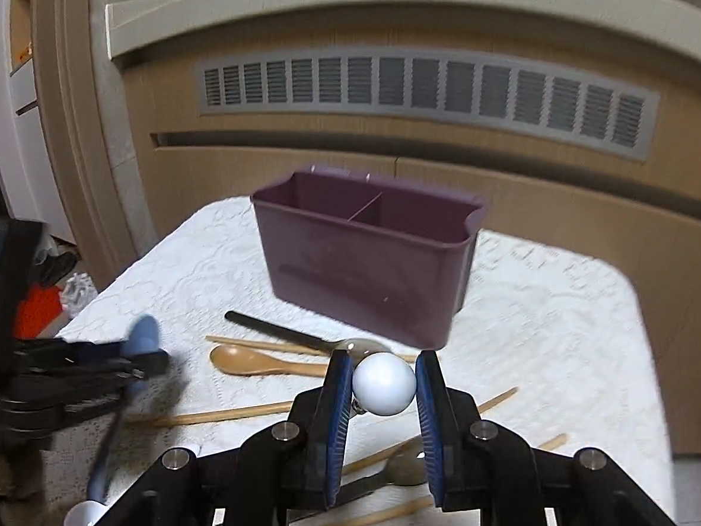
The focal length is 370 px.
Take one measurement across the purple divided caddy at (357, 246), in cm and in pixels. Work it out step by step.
Actual span ≈ 13.3 cm
Edge pixels: (339, 320), (375, 175)
Span in pixels = √((375 - 339)² + (320 - 175)²) = 149 px
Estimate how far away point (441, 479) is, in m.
0.065
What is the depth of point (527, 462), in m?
0.062
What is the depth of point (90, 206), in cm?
48.5
